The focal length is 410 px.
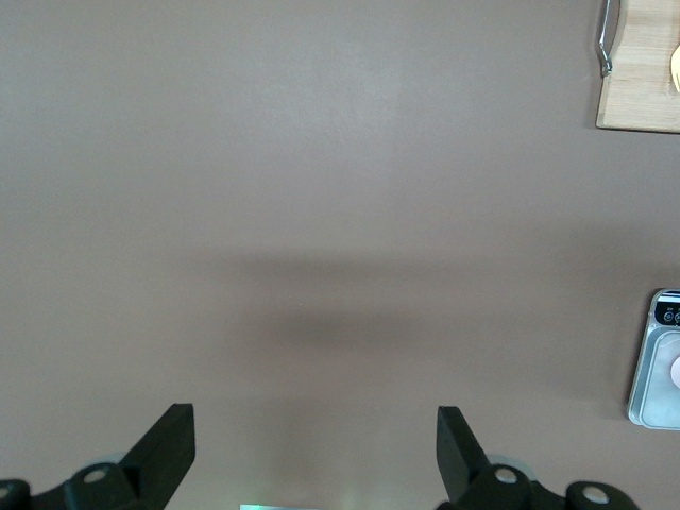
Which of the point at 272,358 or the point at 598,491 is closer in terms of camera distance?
the point at 598,491

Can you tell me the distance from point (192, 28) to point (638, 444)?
2.781ft

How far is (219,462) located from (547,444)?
500mm

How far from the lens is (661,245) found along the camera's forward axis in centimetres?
54.9

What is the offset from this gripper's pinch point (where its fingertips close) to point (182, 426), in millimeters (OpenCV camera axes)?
(-45, -5, -25)

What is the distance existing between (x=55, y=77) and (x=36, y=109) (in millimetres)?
50

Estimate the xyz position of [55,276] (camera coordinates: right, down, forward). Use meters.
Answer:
(-0.401, 0.024, 0.569)

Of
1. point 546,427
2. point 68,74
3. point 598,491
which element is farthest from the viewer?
point 546,427

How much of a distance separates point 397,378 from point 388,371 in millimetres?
18

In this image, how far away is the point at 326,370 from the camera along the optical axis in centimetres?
59.3

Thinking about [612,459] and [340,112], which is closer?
[340,112]

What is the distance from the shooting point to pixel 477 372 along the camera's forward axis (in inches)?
23.27

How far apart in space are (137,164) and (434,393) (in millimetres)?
517

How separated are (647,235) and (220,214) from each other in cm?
57.2

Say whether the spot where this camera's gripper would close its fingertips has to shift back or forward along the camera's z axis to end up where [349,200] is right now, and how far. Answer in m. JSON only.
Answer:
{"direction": "forward", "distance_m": 0.378}

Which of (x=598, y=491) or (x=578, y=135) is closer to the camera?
(x=598, y=491)

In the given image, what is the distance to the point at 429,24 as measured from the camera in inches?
19.50

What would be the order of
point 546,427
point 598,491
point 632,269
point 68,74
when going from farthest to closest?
point 546,427, point 632,269, point 68,74, point 598,491

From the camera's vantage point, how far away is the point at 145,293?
1.879 feet

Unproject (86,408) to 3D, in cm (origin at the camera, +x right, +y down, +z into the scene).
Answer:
(-38.5, 22.4, 61.2)

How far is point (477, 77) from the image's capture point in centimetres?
50.8

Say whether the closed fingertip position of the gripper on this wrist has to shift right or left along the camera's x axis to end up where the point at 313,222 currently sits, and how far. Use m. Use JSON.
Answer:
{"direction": "left", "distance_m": 0.029}

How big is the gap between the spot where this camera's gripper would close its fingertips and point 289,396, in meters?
0.47

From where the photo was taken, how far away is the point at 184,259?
22.12 inches

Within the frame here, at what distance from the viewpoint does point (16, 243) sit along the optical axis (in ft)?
1.84

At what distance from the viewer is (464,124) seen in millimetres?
520

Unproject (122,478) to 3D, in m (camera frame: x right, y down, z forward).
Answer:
(-0.056, 0.056, 0.104)
